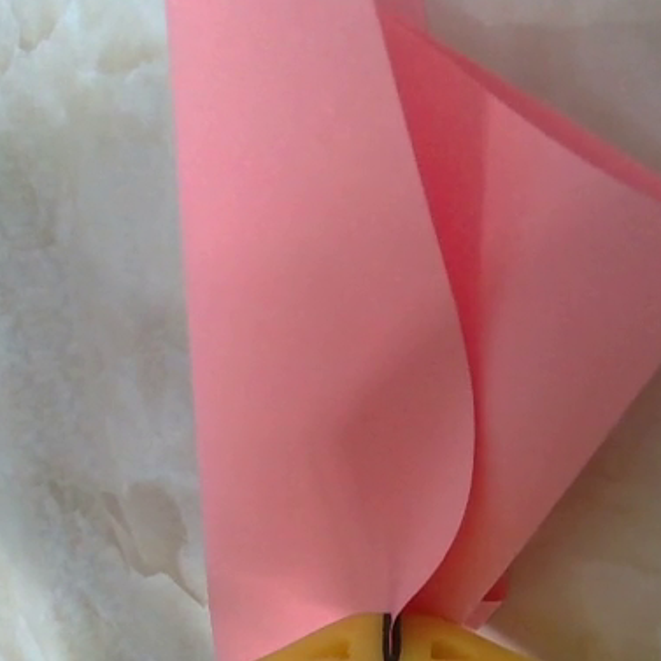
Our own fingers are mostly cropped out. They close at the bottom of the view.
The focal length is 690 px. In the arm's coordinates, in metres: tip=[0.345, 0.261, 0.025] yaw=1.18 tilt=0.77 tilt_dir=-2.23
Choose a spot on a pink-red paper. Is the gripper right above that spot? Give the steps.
Pink-red paper: at (442, 286)
Going straight down, the gripper lands at: (461, 607)
Error right in the image ≈ 0.004 m
Error up in the image ≈ 0.049 m
Image right, in the arm's axes = (cos(yaw), sin(yaw)) = (cos(1.18), sin(1.18)) = (0.381, 0.925)
Image up, in the arm's axes = (-sin(yaw), cos(yaw)) = (-0.925, 0.381)
Move = error right × image right + error up × image up = 0.004 × (0.381, 0.925) + 0.049 × (-0.925, 0.381) = (-0.044, 0.022) m
New position = tip + move = (0.345, 0.261) + (-0.044, 0.022) = (0.301, 0.283) m
Length of the move = √((-0.044)² + 0.022²) = 0.049 m
Lined up (within 0.02 m)? 0.049 ≥ 0.02, so no
